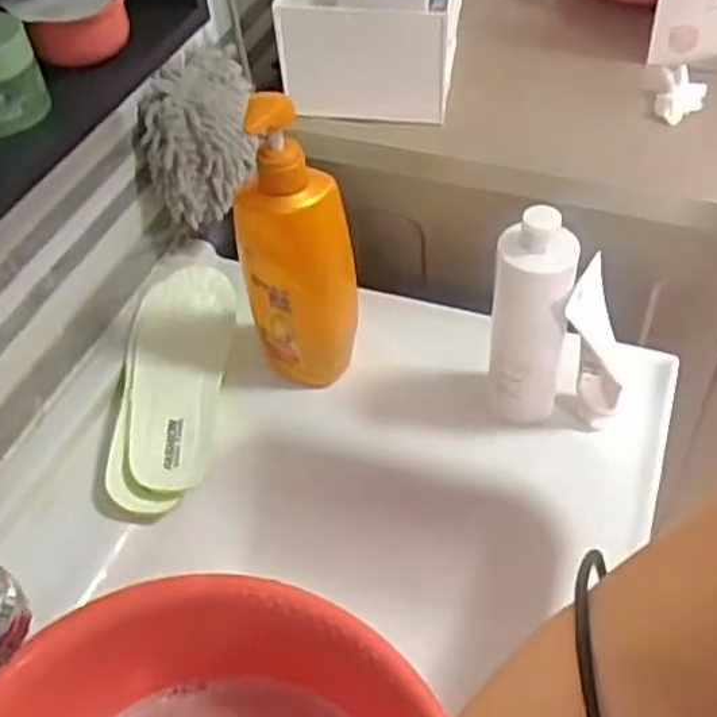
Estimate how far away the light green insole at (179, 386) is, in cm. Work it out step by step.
Edges: (200, 252), (146, 518)
True size ≈ 24.0 cm
Size in pixels = √((200 - 146)² + (518 - 252)²) = 271 px
Focal length ≈ 830 px
Distance = focal length × true size / size in pixels = 830 × 24.0 / 271 = 73.5 cm
